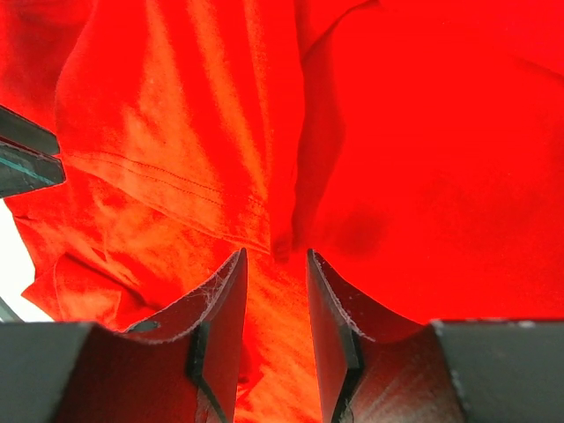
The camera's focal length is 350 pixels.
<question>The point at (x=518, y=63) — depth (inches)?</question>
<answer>The camera is 4.2 in from the point at (x=518, y=63).</answer>
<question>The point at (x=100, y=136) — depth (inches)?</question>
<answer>The camera is 7.7 in from the point at (x=100, y=136).</answer>
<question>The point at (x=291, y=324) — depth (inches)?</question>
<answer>The camera is 7.0 in from the point at (x=291, y=324).</answer>
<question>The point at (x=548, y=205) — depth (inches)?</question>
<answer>The camera is 4.5 in from the point at (x=548, y=205).</answer>
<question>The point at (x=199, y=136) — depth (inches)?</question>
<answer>The camera is 6.5 in from the point at (x=199, y=136).</answer>
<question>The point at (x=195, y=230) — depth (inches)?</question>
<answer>The camera is 7.5 in from the point at (x=195, y=230).</answer>
